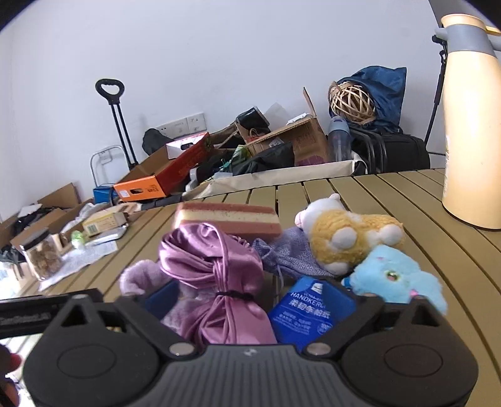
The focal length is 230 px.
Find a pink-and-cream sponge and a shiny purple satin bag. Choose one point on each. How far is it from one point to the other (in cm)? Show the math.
Pink-and-cream sponge: pixel (228, 218), depth ≈ 20.7 cm
Shiny purple satin bag: pixel (215, 281), depth ≈ 13.4 cm
Gap across the image ≈ 4.0 cm
Depth gap = 20.7 - 13.4 = 7.3 cm
Straight-line distance = √(gap across the image² + depth gap²) = √(4.0² + 7.3²) = 8.3 cm
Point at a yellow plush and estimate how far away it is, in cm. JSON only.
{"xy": [344, 238], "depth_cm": 20.1}
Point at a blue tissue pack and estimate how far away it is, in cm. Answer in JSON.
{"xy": [308, 313], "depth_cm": 16.3}
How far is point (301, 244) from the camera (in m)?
0.246
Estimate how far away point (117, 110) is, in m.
0.841
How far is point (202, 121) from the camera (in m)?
1.024
